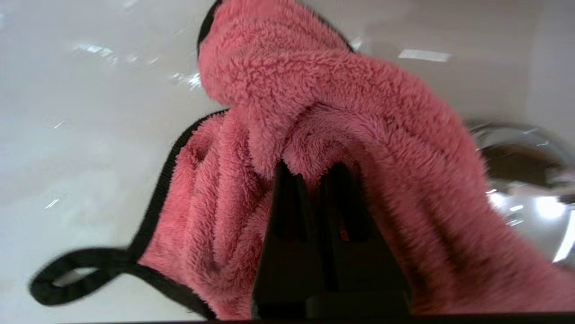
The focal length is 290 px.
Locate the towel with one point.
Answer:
[314,90]

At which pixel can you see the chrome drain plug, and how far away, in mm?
(525, 180), 119 mm

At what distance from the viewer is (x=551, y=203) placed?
119 mm

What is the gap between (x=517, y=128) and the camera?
117 millimetres

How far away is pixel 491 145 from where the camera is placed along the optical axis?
0.120 m

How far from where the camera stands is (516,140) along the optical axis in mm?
117
